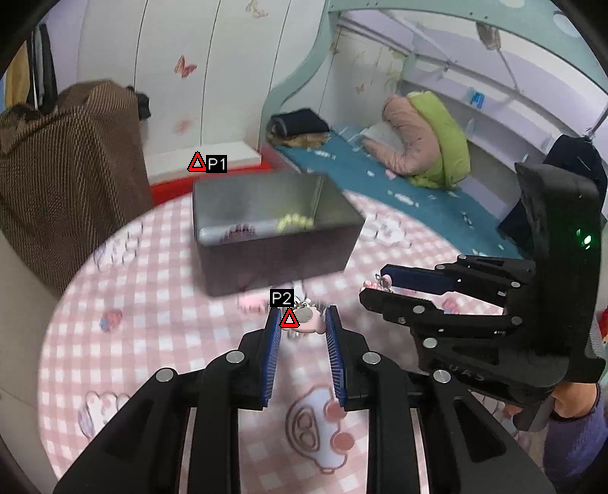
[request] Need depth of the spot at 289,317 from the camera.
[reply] 13.1 centimeters.
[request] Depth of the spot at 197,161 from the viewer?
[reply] 104.9 centimeters.
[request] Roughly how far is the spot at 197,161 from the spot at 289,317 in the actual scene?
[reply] 118.7 centimeters.
